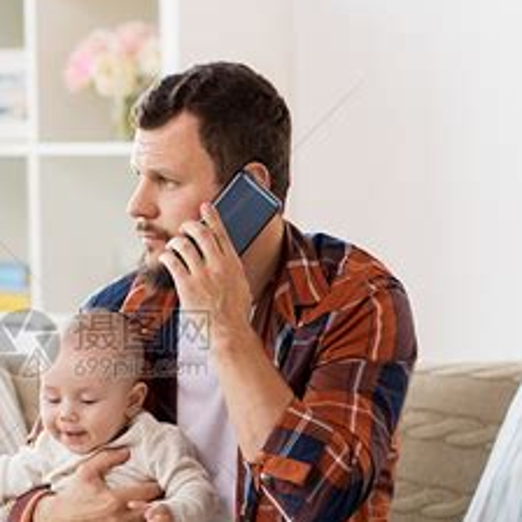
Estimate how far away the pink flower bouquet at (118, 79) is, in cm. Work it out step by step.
Opposite edges: (123, 23), (123, 137)
Real span ≈ 23.8 cm
Span in the image = 137 - 23 = 114 px
Focal length ≈ 1890 px
Depth = focal length * real span / span in the image = 1890 * 23.8 / 114 = 394.6 cm
